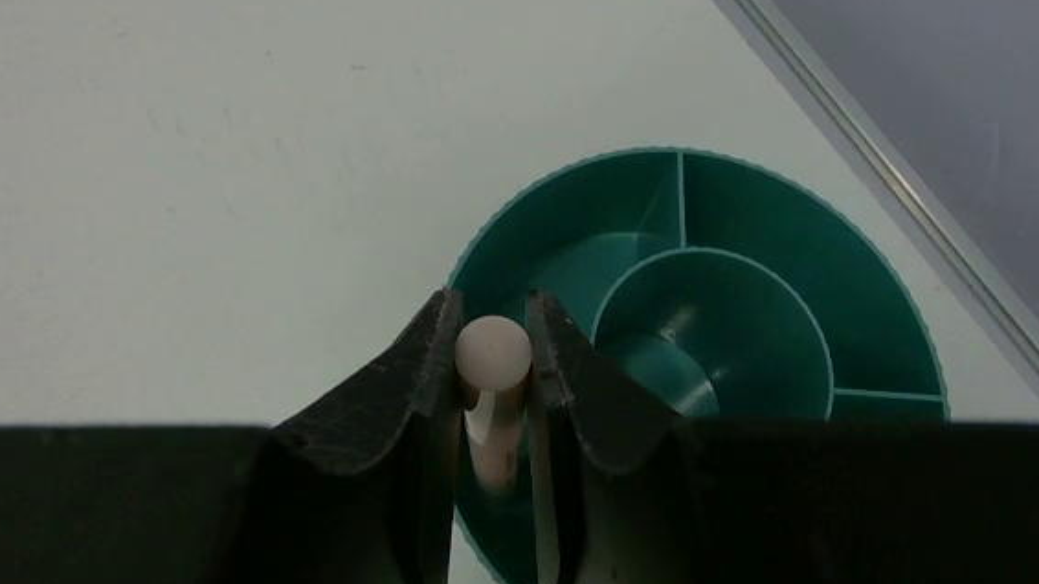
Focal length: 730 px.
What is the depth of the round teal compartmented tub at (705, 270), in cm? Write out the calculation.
Physical size ~ 13.4 cm
Edge pixels: (514, 199), (942, 388)
Size in the image = sqrt((942 - 514)**2 + (388 - 199)**2) = 468 px
Distance from the camera = focal length * physical size / size in the image = 730 * 13.4 / 468 = 20.9 cm
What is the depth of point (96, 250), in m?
0.31
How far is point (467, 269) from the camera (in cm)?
21.9
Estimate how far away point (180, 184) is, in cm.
32.6
